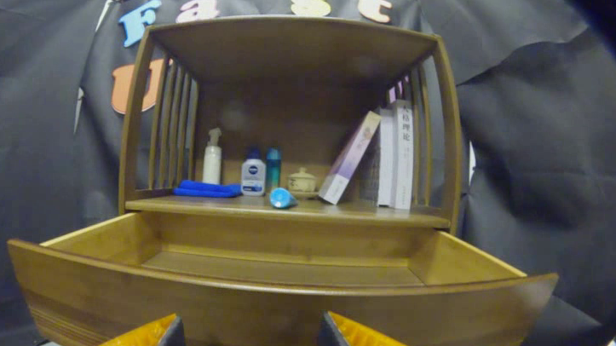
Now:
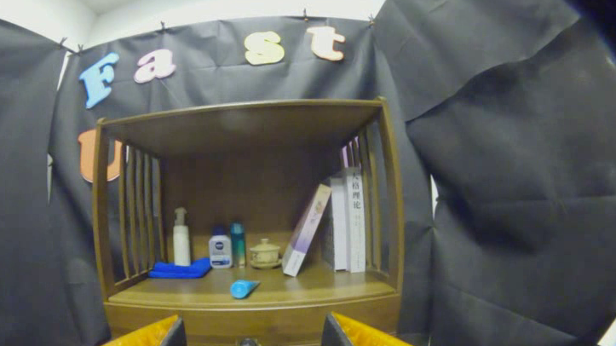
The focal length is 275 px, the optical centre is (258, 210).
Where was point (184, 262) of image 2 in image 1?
[213, 181]
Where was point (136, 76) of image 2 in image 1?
[178, 19]
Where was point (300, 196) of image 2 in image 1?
[344, 128]
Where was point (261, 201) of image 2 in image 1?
[303, 131]
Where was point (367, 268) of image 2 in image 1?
[413, 205]
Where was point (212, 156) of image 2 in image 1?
[256, 83]
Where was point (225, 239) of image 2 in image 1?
[260, 164]
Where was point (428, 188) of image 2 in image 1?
[466, 155]
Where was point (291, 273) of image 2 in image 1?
[331, 200]
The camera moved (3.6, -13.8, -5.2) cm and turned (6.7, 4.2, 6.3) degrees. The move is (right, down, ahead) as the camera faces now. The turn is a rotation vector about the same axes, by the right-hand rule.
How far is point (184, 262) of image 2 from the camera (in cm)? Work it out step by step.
In image 1: (213, 181)
Lens distortion: too large to triangulate
Depth by eye ≈ 73.1 cm
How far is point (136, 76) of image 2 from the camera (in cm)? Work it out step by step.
In image 1: (178, 19)
Lens distortion: too large to triangulate
Depth by eye ≈ 117.9 cm
